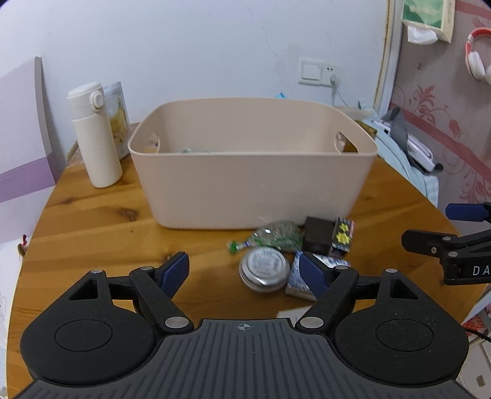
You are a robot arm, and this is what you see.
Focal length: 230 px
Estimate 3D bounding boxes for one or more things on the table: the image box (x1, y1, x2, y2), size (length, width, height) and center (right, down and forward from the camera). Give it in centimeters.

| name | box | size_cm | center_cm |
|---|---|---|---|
| green plastic bottle | [227, 221, 303, 254] | [8.0, 3.0, 3.6] | [2.2, 4.9, 25.1] |

